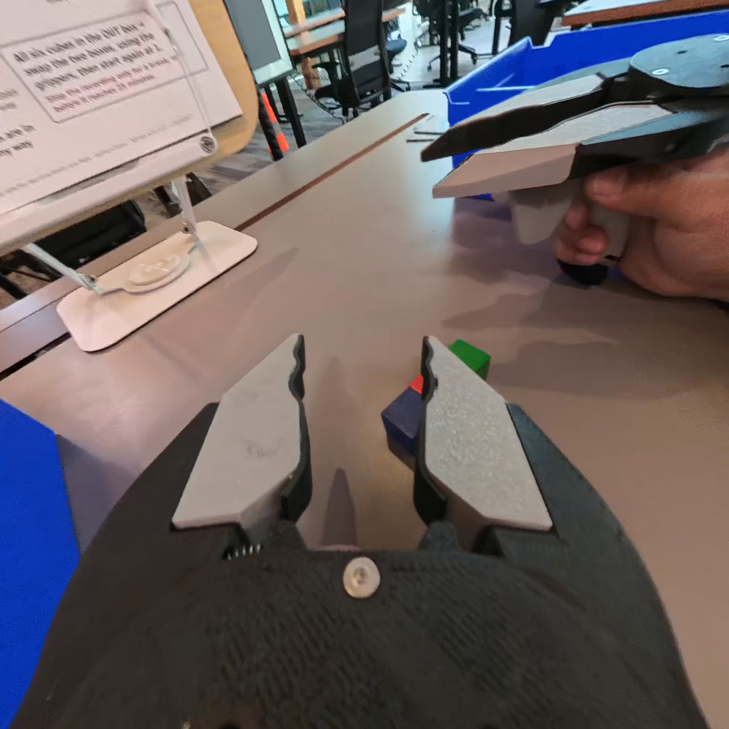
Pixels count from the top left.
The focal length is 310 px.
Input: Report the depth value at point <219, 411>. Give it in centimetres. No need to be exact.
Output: 9
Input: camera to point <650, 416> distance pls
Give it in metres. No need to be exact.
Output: 0.17
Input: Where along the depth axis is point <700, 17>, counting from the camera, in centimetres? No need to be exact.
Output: 30
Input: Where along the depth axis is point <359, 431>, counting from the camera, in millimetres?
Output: 203
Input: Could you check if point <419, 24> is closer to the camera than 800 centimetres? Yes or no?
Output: yes
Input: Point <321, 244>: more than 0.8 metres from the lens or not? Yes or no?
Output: no
